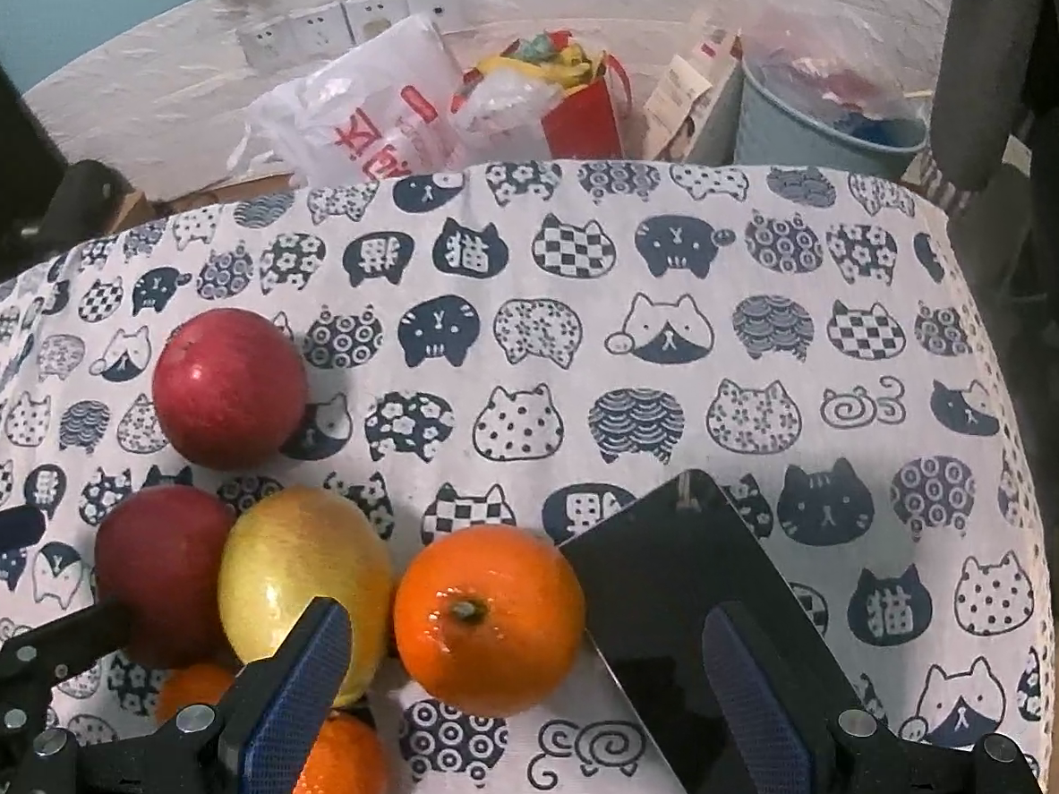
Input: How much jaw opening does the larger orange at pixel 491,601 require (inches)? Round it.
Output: 2 inches
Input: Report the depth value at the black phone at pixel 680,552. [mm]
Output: 201 millimeters
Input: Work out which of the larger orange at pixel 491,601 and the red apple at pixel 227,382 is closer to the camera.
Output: The larger orange
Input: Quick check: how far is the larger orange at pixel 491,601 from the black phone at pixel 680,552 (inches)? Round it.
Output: 3 inches
